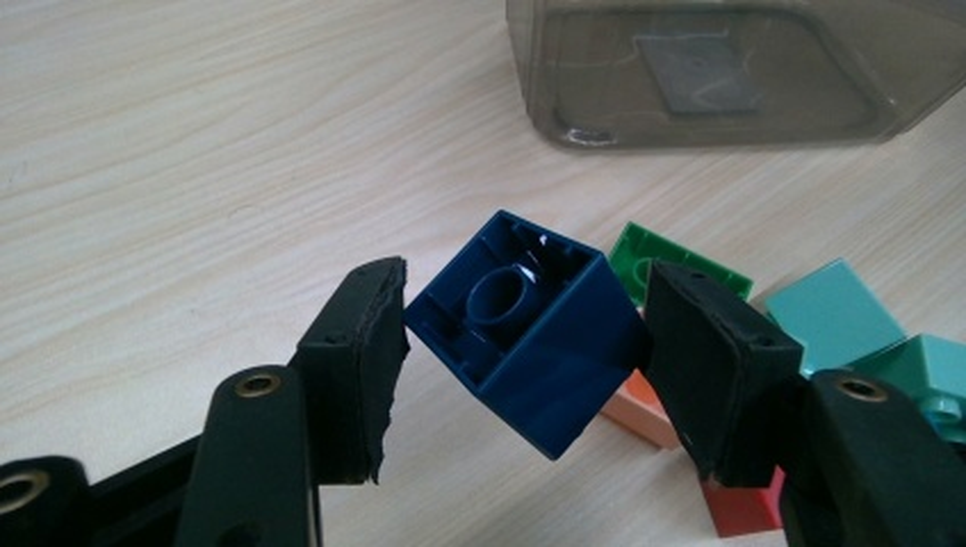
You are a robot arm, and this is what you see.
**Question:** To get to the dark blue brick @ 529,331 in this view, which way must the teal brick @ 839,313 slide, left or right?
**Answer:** Left.

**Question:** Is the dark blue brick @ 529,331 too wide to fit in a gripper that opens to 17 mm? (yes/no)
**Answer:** Yes.

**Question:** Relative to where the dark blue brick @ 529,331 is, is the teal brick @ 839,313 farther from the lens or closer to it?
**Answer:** Farther.

